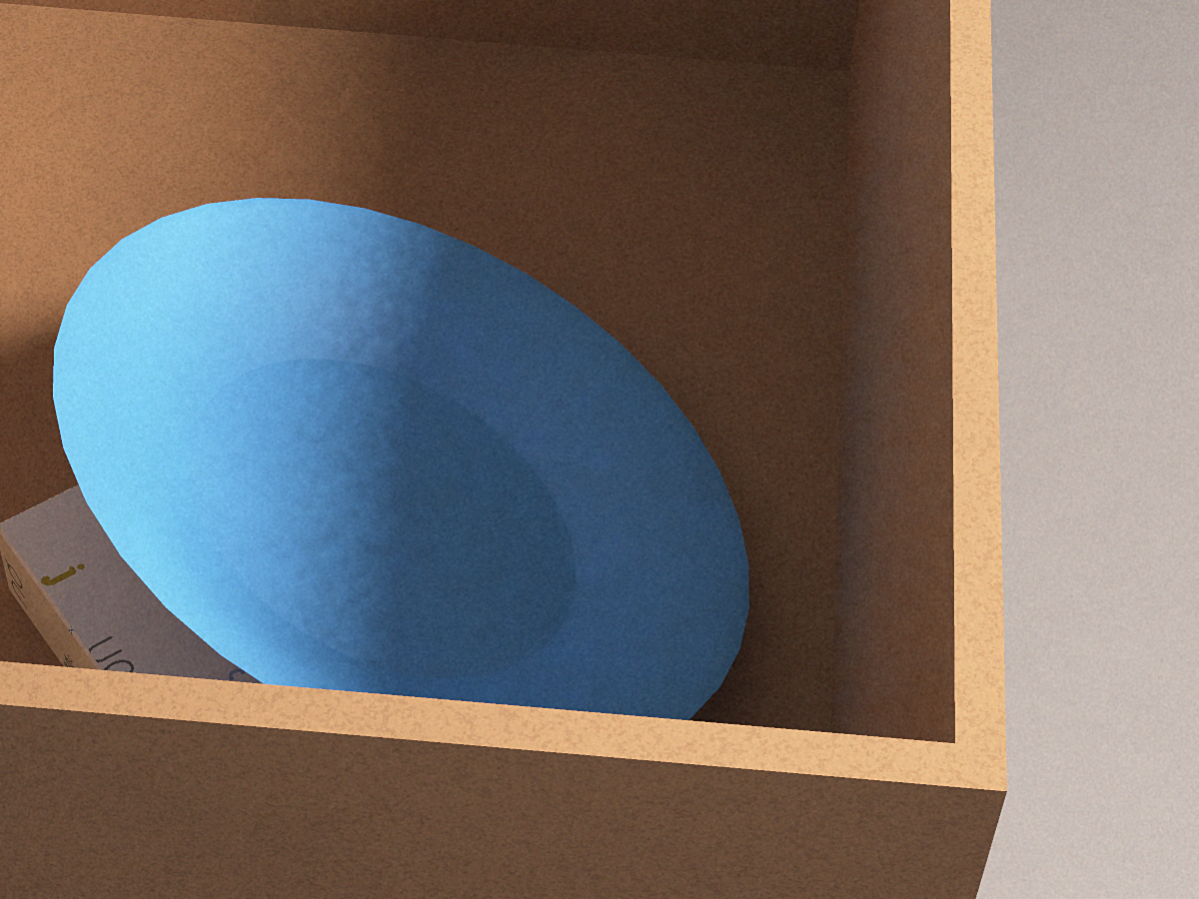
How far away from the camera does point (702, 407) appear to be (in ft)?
2.371

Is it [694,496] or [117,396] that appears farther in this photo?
[694,496]

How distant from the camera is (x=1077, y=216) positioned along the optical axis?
6.149 feet

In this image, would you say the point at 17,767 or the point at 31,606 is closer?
the point at 17,767

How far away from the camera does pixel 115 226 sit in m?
0.758

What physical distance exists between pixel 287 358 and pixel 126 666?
0.308 feet

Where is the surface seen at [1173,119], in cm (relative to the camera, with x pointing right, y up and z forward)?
(42.1, 24.2, 194.0)

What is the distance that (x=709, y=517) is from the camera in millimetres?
680

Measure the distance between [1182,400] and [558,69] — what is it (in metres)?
1.048

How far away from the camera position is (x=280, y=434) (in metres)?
0.654

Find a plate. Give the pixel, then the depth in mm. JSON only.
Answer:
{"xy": [396, 466], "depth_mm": 665}

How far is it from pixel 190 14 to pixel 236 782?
45.0 cm

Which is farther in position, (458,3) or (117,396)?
(458,3)

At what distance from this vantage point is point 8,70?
79.7 centimetres

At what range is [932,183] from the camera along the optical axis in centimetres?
50.9

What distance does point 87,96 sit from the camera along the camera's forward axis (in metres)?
0.791

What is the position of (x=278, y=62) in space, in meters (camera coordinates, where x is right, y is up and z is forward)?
(-0.097, 0.117, 0.803)
